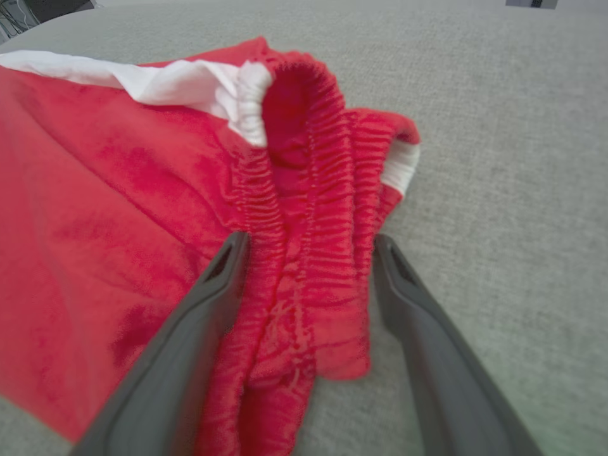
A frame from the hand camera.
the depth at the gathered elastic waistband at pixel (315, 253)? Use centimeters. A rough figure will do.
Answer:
It's 9 cm away.
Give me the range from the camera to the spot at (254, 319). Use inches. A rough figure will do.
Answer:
I'd say 3 in.
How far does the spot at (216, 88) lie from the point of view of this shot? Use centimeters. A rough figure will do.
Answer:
It's roughly 13 cm from the lens.
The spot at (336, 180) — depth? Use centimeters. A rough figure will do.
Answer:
9 cm from the camera.
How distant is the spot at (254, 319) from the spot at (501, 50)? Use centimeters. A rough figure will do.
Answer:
Approximately 18 cm.
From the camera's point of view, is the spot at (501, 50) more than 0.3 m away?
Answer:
Nope
